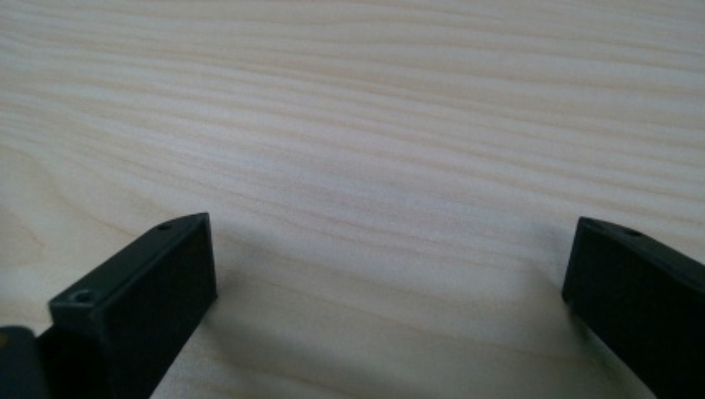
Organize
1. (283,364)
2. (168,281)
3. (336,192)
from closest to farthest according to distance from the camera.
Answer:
(168,281) < (283,364) < (336,192)

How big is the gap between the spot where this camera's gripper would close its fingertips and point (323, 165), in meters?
0.025

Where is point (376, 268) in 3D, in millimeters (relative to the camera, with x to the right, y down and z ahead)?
(7, 19, 99)

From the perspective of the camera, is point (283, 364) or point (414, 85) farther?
point (414, 85)

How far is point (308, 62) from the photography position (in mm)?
135

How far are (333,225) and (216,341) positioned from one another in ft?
0.140

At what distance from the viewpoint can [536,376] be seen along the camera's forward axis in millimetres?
86

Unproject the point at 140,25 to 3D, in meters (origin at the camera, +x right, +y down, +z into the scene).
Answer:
(-0.085, -0.070, 0.145)

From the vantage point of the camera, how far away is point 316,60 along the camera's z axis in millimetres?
135

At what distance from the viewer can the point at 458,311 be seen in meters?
0.093

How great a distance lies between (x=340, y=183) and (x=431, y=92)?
0.161ft

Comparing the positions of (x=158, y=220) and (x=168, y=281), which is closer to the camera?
(x=168, y=281)

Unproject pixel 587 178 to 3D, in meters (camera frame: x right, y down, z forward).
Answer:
(0.073, -0.006, 0.112)

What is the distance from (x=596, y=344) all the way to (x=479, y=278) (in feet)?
0.103

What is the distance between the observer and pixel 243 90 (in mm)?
129

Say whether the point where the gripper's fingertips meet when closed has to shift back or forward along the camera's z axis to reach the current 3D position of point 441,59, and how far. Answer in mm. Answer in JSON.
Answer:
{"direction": "forward", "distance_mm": 23}

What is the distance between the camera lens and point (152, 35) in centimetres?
14.2

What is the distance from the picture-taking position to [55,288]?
9.6cm

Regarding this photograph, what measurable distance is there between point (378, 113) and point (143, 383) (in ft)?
0.320

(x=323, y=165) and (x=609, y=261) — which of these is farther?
(x=323, y=165)

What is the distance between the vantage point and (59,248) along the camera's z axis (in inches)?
3.99

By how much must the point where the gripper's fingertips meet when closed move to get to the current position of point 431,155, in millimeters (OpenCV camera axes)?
(17, -21, 3)

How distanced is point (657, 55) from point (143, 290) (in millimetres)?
183

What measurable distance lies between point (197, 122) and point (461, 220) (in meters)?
0.092

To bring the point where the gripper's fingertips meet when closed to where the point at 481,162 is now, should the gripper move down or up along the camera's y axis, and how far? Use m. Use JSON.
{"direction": "up", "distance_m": 0.018}

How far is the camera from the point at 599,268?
0.072 metres

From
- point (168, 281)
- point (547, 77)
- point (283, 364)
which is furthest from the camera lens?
point (547, 77)
